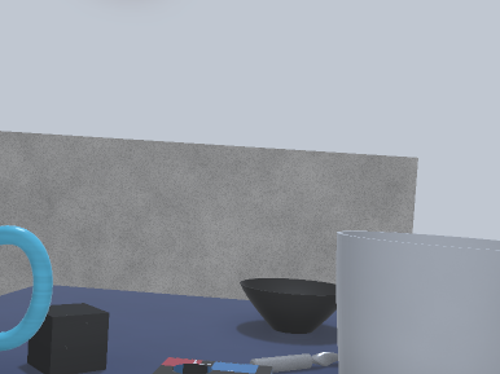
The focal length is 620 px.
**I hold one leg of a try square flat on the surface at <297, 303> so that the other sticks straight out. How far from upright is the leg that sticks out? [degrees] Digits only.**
56

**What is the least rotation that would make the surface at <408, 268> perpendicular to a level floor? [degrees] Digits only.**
3

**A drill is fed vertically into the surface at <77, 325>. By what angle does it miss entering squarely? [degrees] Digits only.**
90

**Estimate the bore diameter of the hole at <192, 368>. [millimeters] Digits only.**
23

